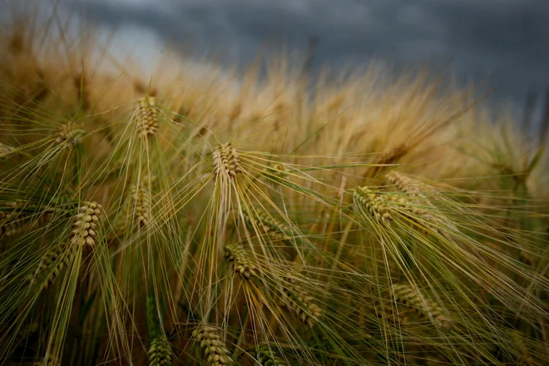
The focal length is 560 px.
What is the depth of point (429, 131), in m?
0.763
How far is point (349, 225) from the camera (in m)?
0.640
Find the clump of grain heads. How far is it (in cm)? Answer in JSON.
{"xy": [421, 304], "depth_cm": 56.0}
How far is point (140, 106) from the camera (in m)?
0.578
